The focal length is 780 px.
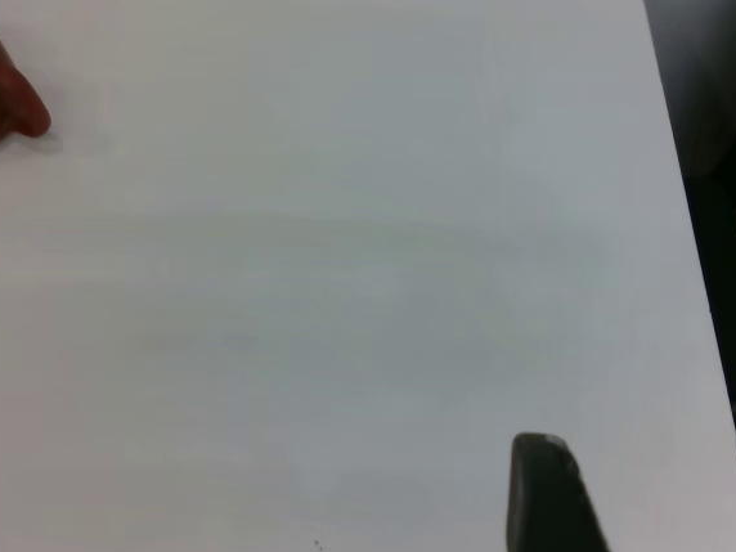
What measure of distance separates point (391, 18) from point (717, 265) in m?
0.586

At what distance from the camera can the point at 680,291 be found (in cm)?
53.5

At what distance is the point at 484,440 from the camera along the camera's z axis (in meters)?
0.480

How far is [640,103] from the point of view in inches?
24.16

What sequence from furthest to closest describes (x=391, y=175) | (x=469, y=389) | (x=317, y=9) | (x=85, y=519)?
(x=317, y=9) → (x=391, y=175) → (x=469, y=389) → (x=85, y=519)

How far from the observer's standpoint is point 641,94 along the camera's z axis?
618 mm

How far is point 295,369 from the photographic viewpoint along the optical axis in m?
0.497

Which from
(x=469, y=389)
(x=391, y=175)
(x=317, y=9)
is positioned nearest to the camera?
(x=469, y=389)

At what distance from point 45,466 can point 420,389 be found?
0.228 meters

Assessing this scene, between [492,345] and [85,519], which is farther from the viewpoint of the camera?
[492,345]

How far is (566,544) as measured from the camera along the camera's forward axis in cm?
9.3

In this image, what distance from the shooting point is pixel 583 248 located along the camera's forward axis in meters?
0.549

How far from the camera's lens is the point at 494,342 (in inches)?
20.13

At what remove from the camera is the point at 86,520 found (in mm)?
449

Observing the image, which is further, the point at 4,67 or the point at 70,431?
the point at 4,67

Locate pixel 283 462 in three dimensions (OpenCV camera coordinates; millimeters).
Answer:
(-50, 112, 468)

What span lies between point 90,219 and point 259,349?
15.5cm

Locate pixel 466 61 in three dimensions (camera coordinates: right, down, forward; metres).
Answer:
(0.079, -0.172, 0.628)

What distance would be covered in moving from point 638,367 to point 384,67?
299 mm

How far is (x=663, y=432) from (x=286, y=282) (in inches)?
10.13

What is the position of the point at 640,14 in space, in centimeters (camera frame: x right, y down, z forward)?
(22.7, -21.9, 66.1)

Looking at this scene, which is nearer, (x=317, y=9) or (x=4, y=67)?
(x=4, y=67)

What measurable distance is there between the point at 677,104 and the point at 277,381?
0.965 metres
